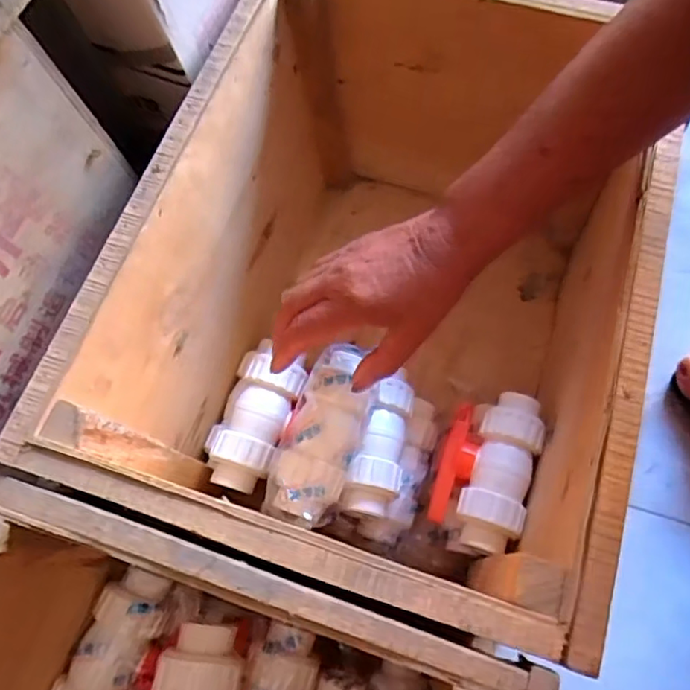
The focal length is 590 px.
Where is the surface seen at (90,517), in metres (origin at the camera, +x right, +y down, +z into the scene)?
(-0.124, 0.084, 0.308)

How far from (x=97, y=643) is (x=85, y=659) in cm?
1.2

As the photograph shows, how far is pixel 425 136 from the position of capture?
1.815 ft

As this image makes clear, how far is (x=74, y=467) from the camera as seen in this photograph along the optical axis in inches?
12.56

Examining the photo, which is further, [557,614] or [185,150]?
[185,150]

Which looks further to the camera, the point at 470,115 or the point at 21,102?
the point at 470,115

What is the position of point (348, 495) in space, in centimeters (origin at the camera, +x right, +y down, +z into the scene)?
(0.4, 11.2, 45.1)

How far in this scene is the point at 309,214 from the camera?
2.076 feet

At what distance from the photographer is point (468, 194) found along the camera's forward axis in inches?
13.94

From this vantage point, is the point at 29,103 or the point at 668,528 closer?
the point at 29,103

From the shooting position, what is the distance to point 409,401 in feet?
1.619

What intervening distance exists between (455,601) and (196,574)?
12.1cm

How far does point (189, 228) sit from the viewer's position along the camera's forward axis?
417 millimetres

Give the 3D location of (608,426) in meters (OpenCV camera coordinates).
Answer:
(0.133, 0.041, 0.291)

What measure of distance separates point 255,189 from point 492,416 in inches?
10.57

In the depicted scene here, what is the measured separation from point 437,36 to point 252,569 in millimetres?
401

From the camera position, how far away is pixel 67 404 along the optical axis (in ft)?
1.097

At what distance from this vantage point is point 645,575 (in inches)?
19.84

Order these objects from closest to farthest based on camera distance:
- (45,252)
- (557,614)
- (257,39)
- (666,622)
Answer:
1. (557,614)
2. (45,252)
3. (257,39)
4. (666,622)

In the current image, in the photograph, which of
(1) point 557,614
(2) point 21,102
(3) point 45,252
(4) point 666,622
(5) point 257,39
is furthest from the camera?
(4) point 666,622

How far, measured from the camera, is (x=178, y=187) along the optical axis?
388mm

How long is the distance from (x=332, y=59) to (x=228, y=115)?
14.6cm

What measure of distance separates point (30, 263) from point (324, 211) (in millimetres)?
339
